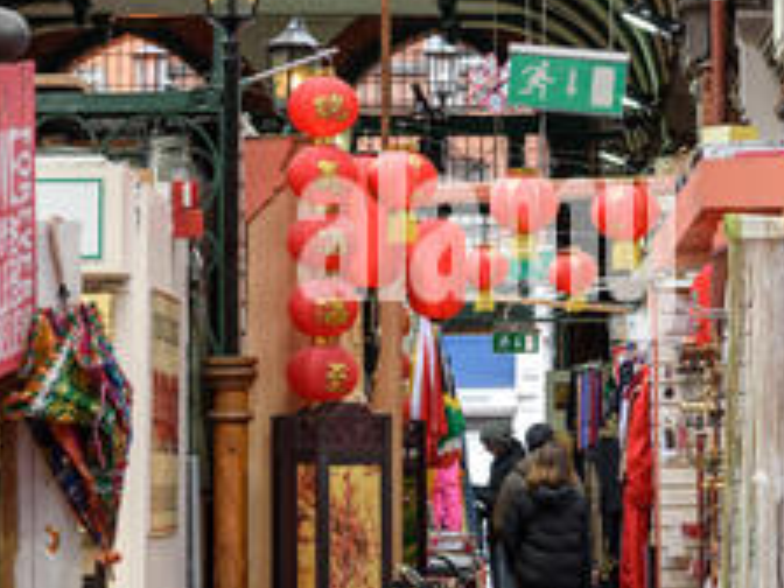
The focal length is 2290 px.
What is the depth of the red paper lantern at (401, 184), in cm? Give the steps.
Edge pixels: (366, 179), (436, 179)
Real size ~ 33.2 cm
Size in the image = 436 - 366 = 70 px
Depth = focal length * real size / size in the image = 2290 * 33.2 / 70 = 1086.1 cm
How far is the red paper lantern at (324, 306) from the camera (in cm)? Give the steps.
Edge pixels: (289, 309), (359, 309)
Real size ~ 28.4 cm
Size in the image = 359 - 289 = 70 px
Depth = focal length * real size / size in the image = 2290 * 28.4 / 70 = 929.1 cm
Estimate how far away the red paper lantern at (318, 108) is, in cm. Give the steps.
Edge pixels: (286, 108), (359, 108)
Real size ~ 30.6 cm
Size in the image = 359 - 286 = 73 px
Depth = focal length * real size / size in the image = 2290 * 30.6 / 73 = 959.9 cm
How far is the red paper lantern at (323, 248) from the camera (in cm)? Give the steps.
Edge pixels: (290, 252), (363, 252)
Real size ~ 29.5 cm
Size in the image = 363 - 290 = 73 px
Depth = focal length * real size / size in the image = 2290 * 29.5 / 73 = 925.4 cm
